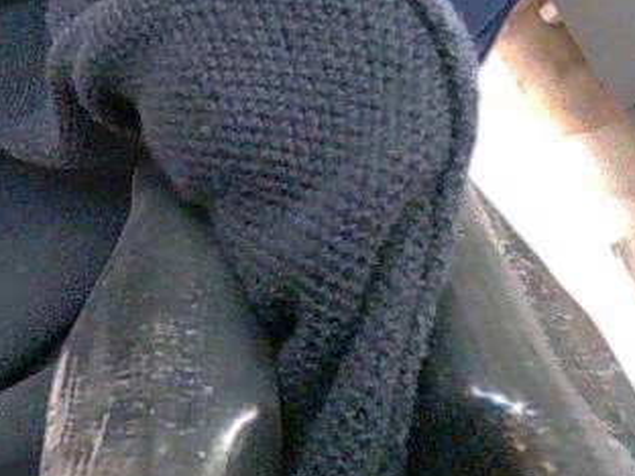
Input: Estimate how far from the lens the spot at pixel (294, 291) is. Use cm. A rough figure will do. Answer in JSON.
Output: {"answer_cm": 6}
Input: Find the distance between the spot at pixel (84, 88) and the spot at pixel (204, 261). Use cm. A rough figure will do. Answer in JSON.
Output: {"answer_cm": 2}
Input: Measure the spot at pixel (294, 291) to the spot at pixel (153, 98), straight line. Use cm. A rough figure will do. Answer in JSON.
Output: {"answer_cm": 2}
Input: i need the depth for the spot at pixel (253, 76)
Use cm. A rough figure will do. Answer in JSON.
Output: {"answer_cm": 6}
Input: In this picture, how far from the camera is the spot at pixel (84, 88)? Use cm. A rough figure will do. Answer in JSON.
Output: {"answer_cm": 7}
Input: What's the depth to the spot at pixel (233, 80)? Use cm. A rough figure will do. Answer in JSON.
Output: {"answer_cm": 6}
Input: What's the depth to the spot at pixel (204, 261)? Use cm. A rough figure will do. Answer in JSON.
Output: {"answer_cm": 6}
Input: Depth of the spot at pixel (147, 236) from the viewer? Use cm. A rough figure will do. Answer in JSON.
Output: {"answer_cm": 7}
